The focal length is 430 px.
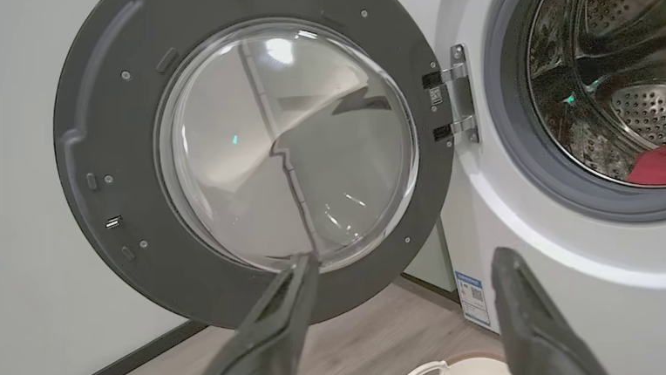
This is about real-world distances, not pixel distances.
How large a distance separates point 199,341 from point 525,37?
105.3 cm

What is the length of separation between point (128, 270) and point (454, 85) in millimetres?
465

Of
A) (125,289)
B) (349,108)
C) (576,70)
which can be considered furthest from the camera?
(125,289)

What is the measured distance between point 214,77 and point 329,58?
0.409ft

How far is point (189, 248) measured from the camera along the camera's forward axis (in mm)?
502

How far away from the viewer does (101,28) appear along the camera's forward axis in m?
0.442

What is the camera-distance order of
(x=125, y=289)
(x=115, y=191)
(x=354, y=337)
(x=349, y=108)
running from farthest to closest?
(x=125, y=289) > (x=354, y=337) > (x=349, y=108) > (x=115, y=191)

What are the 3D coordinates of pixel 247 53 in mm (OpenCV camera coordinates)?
(-89, -141, 471)

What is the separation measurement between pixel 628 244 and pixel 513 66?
27.7 cm

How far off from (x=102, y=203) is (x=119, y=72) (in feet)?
0.432

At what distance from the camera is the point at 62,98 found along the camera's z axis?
17.68 inches

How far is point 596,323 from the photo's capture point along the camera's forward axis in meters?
0.560

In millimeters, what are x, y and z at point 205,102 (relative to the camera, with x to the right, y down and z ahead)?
(-131, -89, 472)

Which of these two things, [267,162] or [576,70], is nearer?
[267,162]

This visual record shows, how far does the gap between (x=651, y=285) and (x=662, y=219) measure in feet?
0.290

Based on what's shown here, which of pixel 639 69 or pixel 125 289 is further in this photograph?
pixel 125 289

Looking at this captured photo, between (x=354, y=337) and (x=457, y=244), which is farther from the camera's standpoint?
(x=354, y=337)

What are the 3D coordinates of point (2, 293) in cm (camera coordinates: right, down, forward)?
(-72.0, 23.3, 102.7)

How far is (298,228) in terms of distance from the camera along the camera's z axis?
0.539 metres

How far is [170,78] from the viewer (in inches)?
18.11

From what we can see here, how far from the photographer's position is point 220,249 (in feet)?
1.684

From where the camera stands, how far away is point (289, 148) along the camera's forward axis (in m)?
0.511

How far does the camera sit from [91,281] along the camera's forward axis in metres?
1.109
